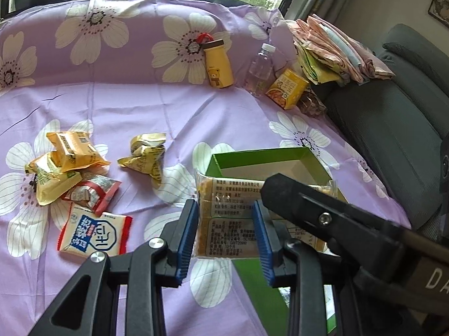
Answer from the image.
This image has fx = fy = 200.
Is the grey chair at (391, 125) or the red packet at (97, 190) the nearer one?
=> That's the red packet.
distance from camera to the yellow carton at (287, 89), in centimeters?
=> Estimated at 58.7 centimeters.
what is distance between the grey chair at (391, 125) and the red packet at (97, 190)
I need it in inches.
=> Somewhere around 35.0 inches.
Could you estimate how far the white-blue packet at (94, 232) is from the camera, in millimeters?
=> Its depth is about 194 millimeters.
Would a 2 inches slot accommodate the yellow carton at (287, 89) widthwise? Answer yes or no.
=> No.
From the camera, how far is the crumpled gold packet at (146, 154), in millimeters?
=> It's 260 millimeters away.
